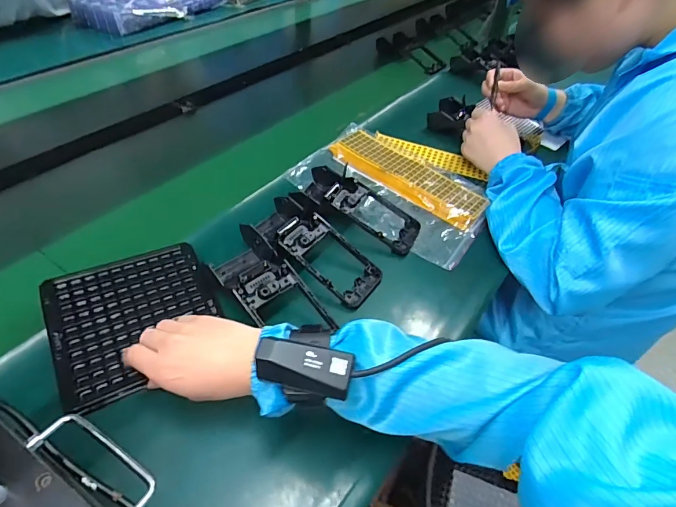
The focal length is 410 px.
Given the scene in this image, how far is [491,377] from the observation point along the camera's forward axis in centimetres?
28.8

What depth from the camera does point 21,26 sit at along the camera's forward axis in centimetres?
108.9

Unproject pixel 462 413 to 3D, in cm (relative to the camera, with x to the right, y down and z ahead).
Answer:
(8.6, 11.1, 28.3)

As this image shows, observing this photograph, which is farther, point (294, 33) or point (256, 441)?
point (294, 33)

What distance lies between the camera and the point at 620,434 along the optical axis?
0.730 feet

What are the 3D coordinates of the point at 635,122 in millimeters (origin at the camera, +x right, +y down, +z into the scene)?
(325, -143, 447)

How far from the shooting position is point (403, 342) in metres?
0.33

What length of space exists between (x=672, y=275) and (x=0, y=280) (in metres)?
0.85

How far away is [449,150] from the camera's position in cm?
76.1

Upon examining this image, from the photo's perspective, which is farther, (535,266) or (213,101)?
(213,101)

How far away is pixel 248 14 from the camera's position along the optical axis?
51.13 inches

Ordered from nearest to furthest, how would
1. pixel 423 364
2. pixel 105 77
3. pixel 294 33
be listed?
pixel 423 364 < pixel 105 77 < pixel 294 33

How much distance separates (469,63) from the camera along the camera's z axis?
0.96 metres

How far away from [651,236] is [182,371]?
0.50 m

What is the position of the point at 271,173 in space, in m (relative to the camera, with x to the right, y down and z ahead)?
(-0.113, -0.136, 0.695)

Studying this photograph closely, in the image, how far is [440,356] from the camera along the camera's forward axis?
0.988ft

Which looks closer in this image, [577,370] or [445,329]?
[577,370]

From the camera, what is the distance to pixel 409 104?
0.84 metres

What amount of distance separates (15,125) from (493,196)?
111.8 cm

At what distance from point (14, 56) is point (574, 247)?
137.6 centimetres

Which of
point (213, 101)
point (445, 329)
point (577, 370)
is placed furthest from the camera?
point (213, 101)

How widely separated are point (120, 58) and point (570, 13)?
3.440ft

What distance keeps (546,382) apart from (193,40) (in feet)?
4.25
